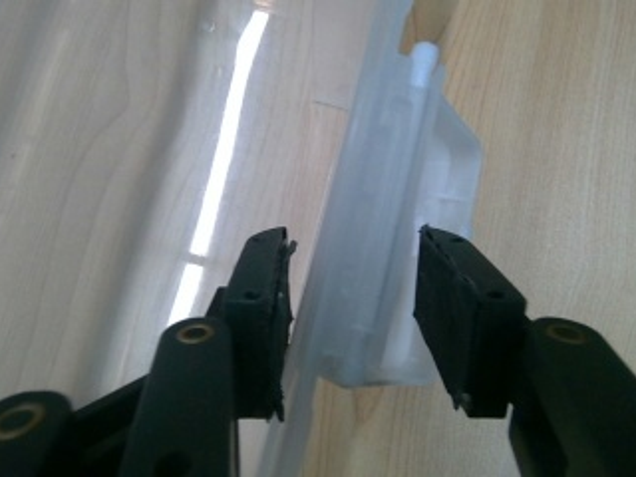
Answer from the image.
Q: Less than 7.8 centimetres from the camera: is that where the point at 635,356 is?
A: no
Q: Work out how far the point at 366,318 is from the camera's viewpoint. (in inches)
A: Around 2.9 inches.
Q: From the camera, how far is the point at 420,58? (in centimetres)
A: The camera is 7.6 centimetres from the point at 420,58.
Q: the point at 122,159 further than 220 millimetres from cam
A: no
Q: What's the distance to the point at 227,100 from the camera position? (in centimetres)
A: Its depth is about 17.7 centimetres.
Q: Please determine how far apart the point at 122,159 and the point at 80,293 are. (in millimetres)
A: approx 55 millimetres
